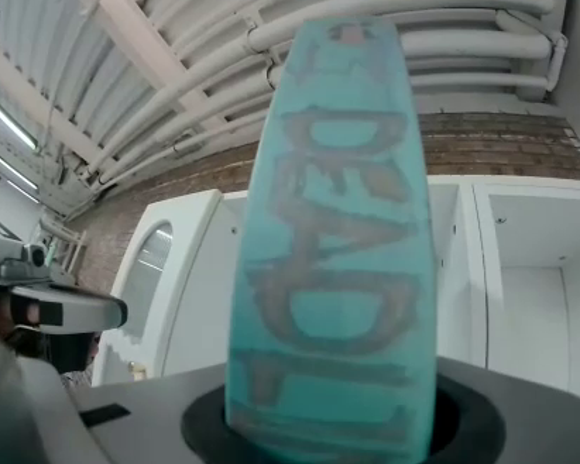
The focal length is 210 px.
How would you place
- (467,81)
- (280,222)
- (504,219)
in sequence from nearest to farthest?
(280,222)
(504,219)
(467,81)

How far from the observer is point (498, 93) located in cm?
54.5

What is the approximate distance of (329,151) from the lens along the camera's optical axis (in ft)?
0.233

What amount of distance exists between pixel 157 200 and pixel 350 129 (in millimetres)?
1623

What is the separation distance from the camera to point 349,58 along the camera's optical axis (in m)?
0.085

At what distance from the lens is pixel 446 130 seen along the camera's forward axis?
587mm

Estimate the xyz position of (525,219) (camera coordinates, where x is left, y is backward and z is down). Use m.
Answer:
(-0.286, -0.164, -0.022)

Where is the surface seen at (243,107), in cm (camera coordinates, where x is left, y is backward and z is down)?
(24.4, -98.6, -59.8)

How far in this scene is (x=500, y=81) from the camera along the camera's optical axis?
1.333 ft

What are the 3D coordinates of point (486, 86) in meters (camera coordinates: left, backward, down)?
(-0.765, -0.556, -0.639)

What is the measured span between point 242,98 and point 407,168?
98.9cm

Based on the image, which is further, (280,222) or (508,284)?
(508,284)

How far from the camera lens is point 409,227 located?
2.19 inches

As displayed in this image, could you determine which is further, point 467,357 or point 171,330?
point 171,330

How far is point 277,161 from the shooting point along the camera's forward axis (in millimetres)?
74

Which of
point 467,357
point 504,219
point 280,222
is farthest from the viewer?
point 504,219

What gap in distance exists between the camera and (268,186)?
0.071m

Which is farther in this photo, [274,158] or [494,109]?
[494,109]

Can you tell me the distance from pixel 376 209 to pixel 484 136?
82.3 centimetres

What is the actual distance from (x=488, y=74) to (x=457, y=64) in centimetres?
11.2

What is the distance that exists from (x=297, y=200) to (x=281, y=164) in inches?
0.59

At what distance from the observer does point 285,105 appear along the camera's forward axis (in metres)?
0.081

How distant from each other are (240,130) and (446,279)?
116.6cm
